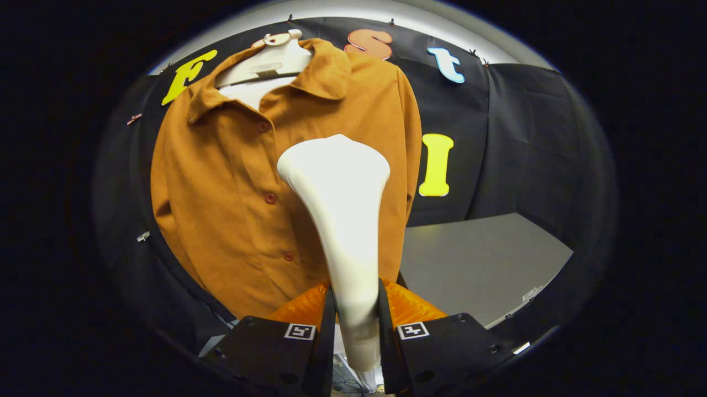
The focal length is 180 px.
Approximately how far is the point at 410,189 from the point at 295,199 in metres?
0.150

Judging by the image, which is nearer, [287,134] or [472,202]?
[287,134]

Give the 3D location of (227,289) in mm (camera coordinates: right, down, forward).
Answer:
(-228, 167, 222)

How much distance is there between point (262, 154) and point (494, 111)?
1149 millimetres

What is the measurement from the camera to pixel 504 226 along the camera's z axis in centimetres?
39.1

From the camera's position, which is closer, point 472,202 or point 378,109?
point 378,109

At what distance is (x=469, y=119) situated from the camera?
68.8 centimetres

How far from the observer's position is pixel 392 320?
7.8cm

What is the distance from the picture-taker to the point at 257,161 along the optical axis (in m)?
0.187

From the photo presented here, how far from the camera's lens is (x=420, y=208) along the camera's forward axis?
0.836m

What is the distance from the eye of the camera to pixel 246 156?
182mm

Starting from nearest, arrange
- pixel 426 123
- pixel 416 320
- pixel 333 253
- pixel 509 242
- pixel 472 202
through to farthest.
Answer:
pixel 416 320 → pixel 333 253 → pixel 509 242 → pixel 426 123 → pixel 472 202

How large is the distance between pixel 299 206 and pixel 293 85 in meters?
0.167

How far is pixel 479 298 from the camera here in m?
0.196

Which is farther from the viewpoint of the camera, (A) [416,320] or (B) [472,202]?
(B) [472,202]

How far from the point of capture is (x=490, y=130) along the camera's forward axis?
0.730 m

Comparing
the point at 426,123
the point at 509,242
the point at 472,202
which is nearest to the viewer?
the point at 509,242

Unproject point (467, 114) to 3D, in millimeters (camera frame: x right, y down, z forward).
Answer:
(550, -526, 674)

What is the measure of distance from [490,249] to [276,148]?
0.450 metres

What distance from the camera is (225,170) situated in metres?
0.184

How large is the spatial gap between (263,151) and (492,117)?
44.47 inches

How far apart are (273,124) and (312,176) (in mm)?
115

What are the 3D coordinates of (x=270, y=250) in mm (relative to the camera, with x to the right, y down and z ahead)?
(-125, 73, 231)
